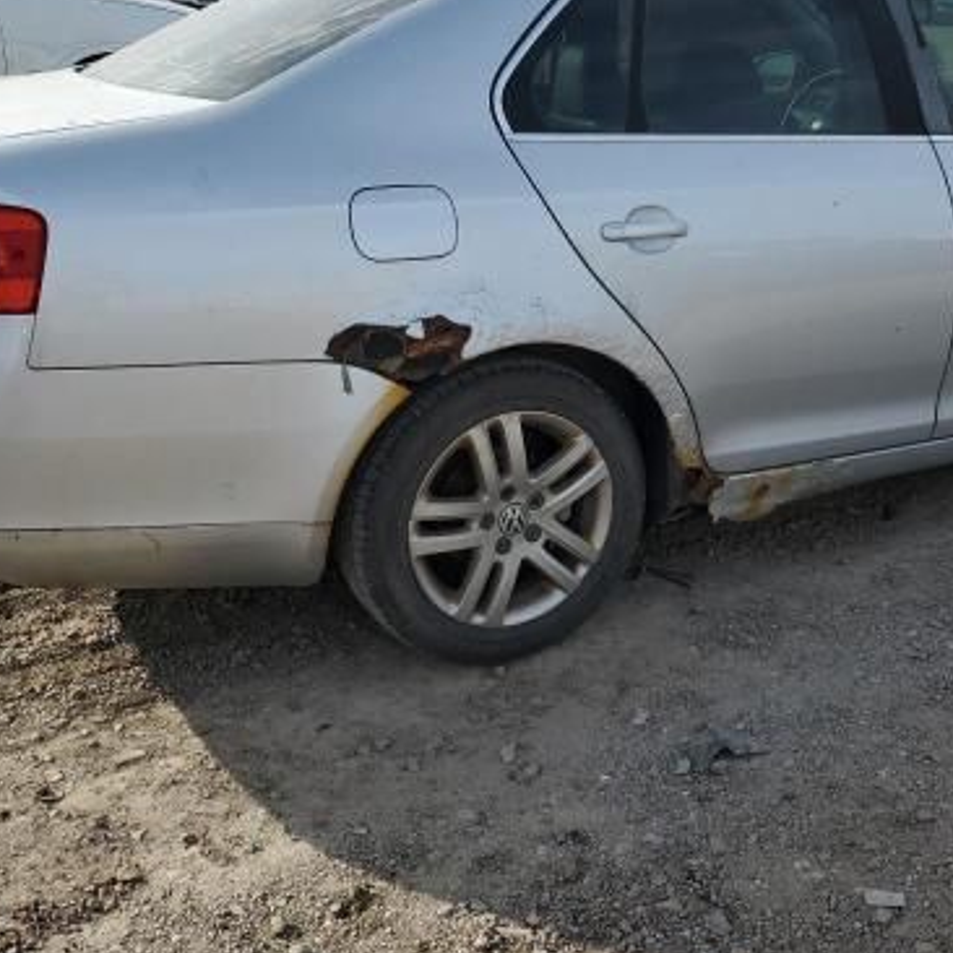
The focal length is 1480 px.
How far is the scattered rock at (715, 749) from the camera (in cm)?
319.9
